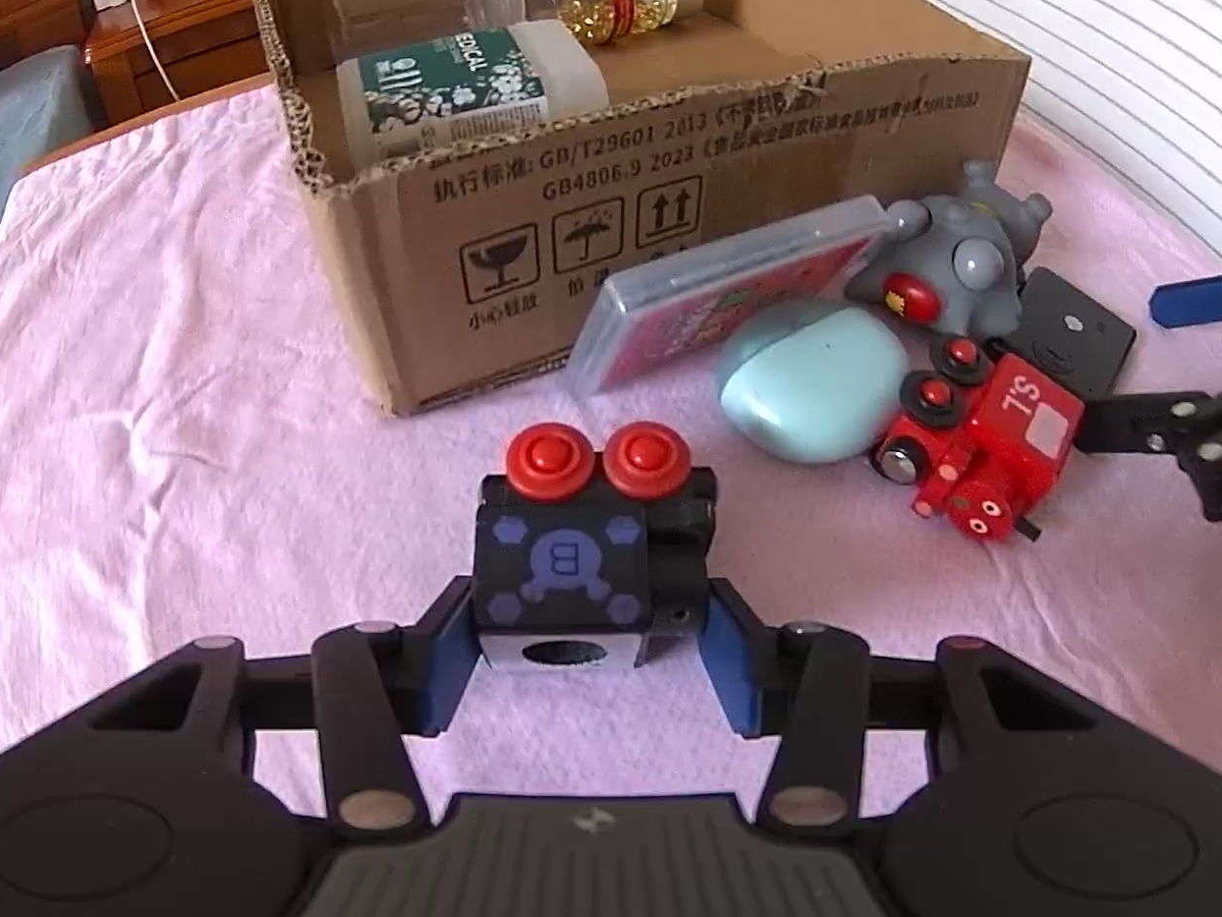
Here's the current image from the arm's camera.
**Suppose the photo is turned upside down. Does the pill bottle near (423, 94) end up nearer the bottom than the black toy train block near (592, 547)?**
yes

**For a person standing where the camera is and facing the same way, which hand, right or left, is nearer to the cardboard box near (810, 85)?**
right

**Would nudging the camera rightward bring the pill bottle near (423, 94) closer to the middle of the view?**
no

